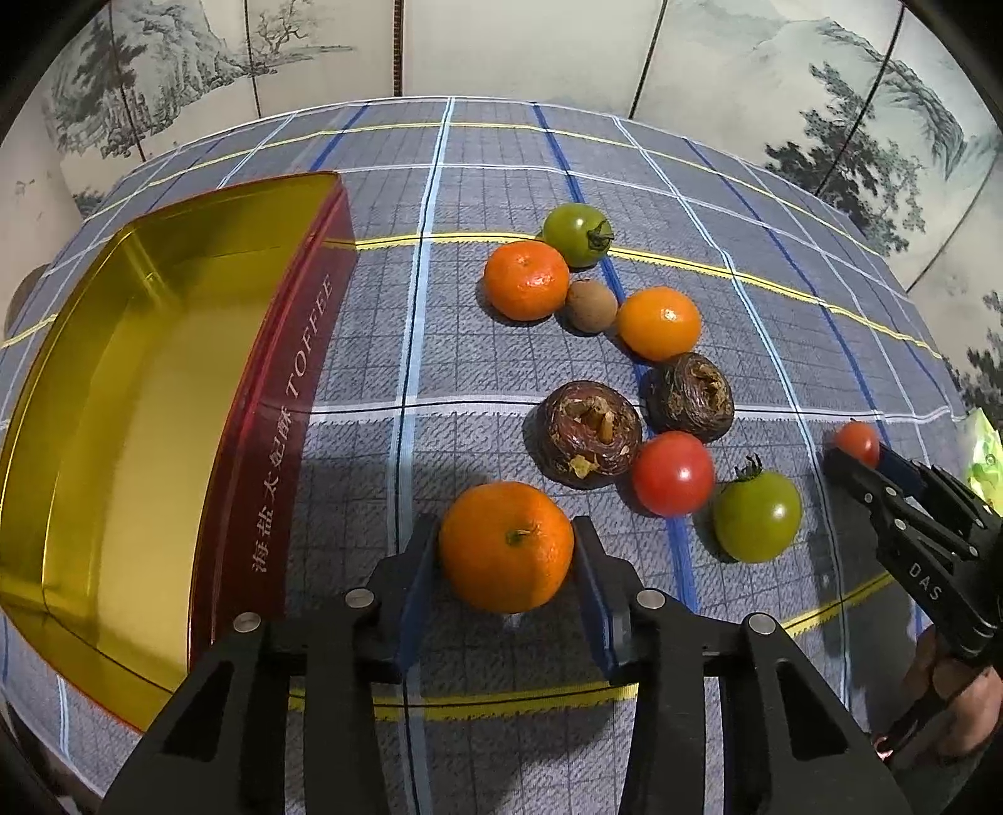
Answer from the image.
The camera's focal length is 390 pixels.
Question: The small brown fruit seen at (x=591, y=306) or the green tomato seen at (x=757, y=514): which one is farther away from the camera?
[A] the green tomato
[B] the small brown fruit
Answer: B

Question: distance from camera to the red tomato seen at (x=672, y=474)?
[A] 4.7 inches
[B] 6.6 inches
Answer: A

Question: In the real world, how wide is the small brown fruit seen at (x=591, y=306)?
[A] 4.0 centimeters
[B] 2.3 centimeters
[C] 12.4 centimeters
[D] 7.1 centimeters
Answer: B

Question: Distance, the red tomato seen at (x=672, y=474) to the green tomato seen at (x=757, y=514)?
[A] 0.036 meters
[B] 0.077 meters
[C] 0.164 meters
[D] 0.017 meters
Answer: A

